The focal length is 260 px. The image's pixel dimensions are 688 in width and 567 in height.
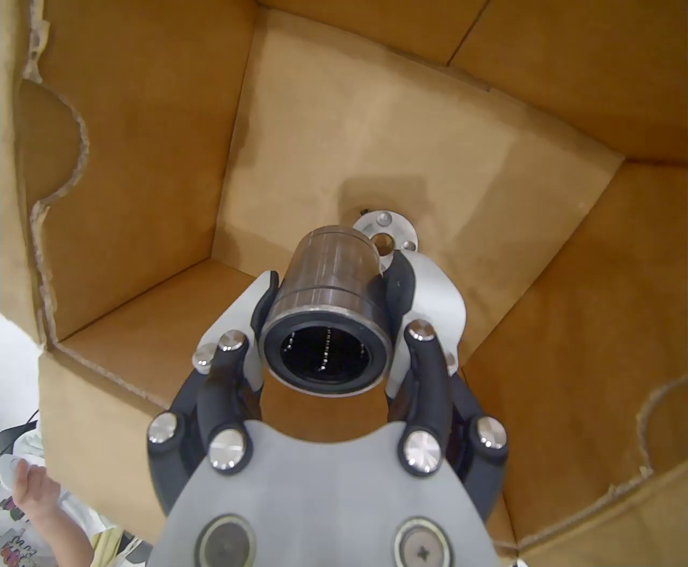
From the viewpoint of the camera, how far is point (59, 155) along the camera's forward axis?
4.10 inches

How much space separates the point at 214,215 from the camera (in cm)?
24.5

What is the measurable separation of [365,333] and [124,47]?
165 millimetres

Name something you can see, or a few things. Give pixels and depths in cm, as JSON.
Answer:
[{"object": "cardboard box", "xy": [135, 177], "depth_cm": 14.6}, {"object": "steel sleeve", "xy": [328, 315], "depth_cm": 8.6}, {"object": "flanged disc", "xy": [385, 228], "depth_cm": 20.0}]

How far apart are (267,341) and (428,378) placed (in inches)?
2.20

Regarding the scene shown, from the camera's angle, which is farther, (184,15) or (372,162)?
(372,162)

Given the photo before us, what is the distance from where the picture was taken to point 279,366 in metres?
0.098

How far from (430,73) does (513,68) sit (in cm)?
6.1

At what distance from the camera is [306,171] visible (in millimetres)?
217

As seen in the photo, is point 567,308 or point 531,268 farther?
point 531,268

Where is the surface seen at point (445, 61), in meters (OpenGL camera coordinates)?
(0.074, 0.139, -0.157)

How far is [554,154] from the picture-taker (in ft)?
0.565

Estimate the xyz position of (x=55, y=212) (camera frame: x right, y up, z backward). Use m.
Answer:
(-0.131, 0.029, -0.112)

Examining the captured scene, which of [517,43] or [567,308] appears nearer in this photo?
[517,43]

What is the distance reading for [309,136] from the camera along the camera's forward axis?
205 mm

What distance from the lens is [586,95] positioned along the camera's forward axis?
0.384 ft

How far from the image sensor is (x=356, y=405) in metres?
0.181

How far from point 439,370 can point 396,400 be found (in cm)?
1.9
